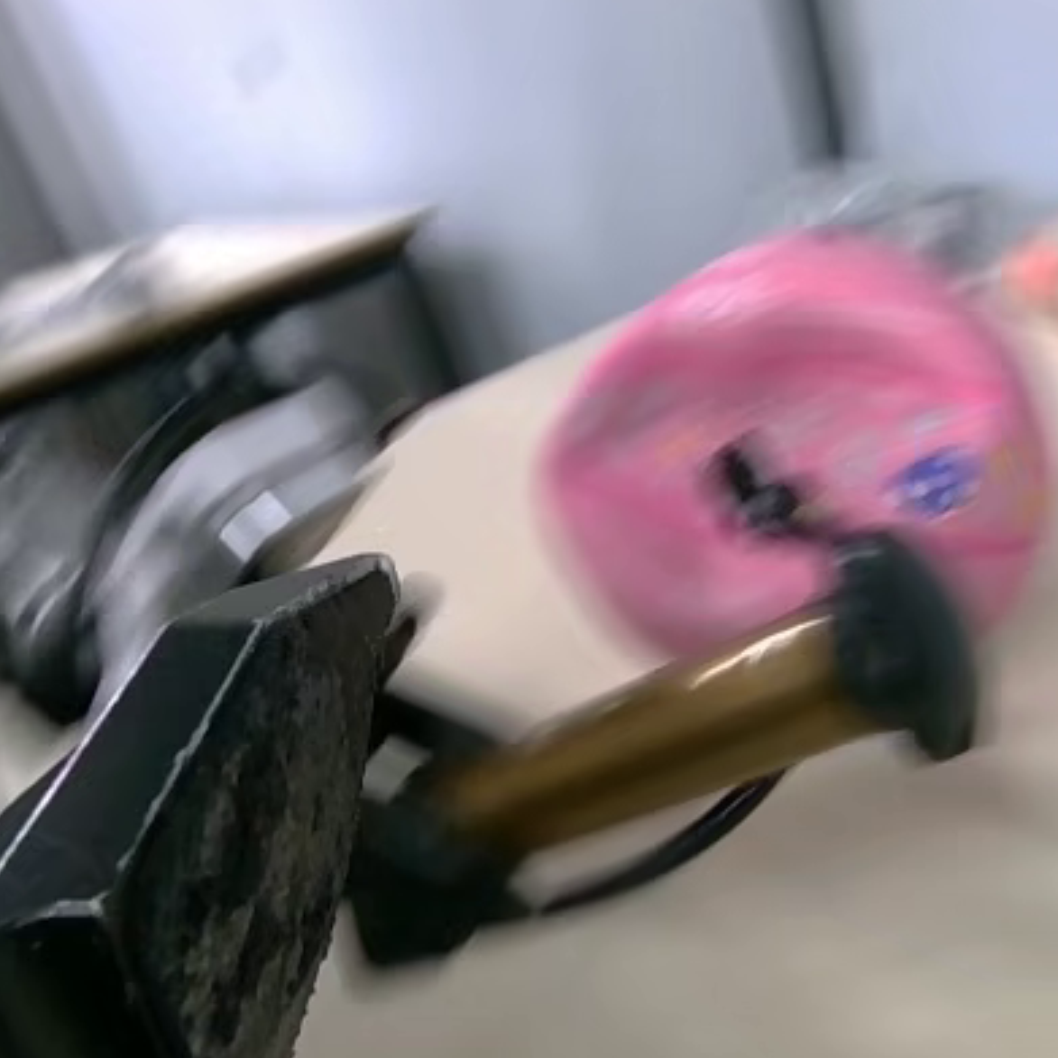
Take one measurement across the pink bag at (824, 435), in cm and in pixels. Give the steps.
Actual size ≈ 16.4 cm
Edge pixels: (543, 462), (1033, 416)
Apparent size = √((1033 − 543)² + (462 − 416)²) = 492 px
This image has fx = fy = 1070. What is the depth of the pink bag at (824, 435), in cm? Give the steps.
Depth = focal length × actual size / apparent size = 1070 × 16.4 / 492 = 35.7 cm
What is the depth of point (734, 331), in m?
0.344
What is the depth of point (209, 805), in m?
0.063
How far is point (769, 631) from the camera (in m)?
0.217
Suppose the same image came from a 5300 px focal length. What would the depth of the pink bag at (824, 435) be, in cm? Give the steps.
Depth = focal length × actual size / apparent size = 5300 × 16.4 / 492 = 176.7 cm
